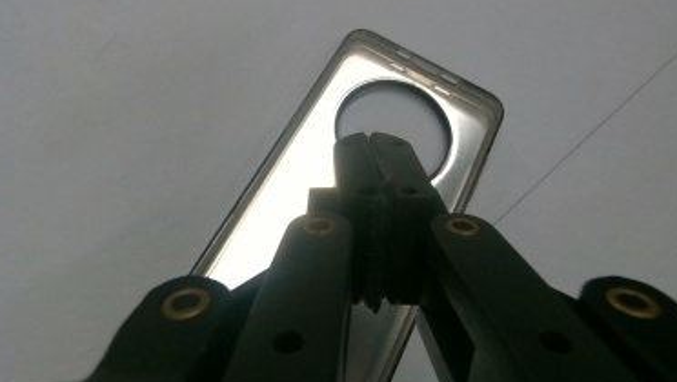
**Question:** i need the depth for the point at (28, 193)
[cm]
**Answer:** 14.6

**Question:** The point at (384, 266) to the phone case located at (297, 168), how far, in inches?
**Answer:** 3.3

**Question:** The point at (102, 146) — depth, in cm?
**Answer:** 15.6

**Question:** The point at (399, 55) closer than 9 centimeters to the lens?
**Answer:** no

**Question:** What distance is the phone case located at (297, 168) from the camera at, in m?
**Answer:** 0.164

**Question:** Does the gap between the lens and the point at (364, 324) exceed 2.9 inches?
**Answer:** yes

